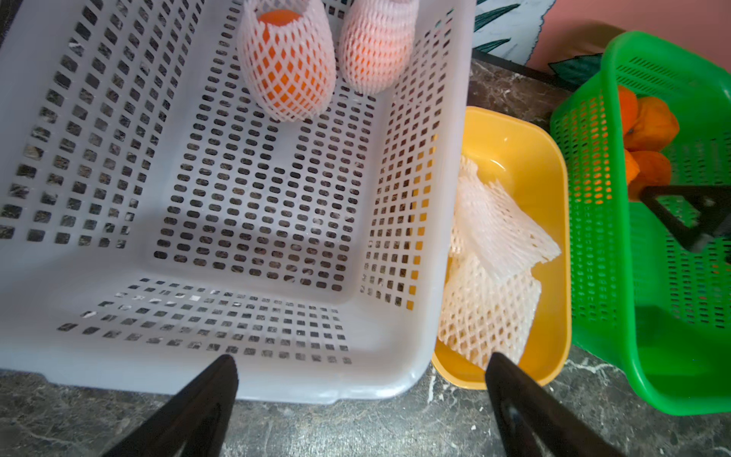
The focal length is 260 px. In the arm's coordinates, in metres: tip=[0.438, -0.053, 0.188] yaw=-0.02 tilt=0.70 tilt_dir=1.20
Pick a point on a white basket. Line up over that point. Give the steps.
White basket: at (118, 368)
Where the gripper would land: (315, 312)
Gap right in the image ≈ -0.106 m
Gap up in the image ≈ -0.012 m
Image right, in the arm's axes = (cos(yaw), sin(yaw)) = (cos(-0.02), sin(-0.02)) = (1.000, -0.020)
Image up, in the arm's axes = (-sin(yaw), cos(yaw)) = (0.020, 1.000)
Move = gap right · image right + gap up · image up = -0.106 · (1.000, -0.020) + (-0.012) · (0.020, 1.000) = (-0.106, -0.010) m
Goal = tip + move = (0.438, -0.053) + (-0.106, -0.010) = (0.332, -0.063) m
Length of the move = √((-0.106)² + (-0.010)²) = 0.106 m
Already lined up (within 0.02 m)? 0.106 ≥ 0.02, so no
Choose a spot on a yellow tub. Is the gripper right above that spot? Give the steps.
Yellow tub: at (514, 146)
Where the gripper would land: (315, 312)
Gap right in the image ≈ 0.223 m
Gap up in the image ≈ 0.164 m
Image right, in the arm's axes = (cos(yaw), sin(yaw)) = (cos(-0.02), sin(-0.02)) = (1.000, -0.020)
Image up, in the arm's axes = (-sin(yaw), cos(yaw)) = (0.020, 1.000)
Move = gap right · image right + gap up · image up = 0.223 · (1.000, -0.020) + 0.164 · (0.020, 1.000) = (0.226, 0.160) m
Goal = tip + move = (0.438, -0.053) + (0.226, 0.160) = (0.664, 0.107) m
Length of the move = √(0.226² + 0.160²) = 0.277 m
Lined up (within 0.02 m)? 0.277 ≥ 0.02, so no
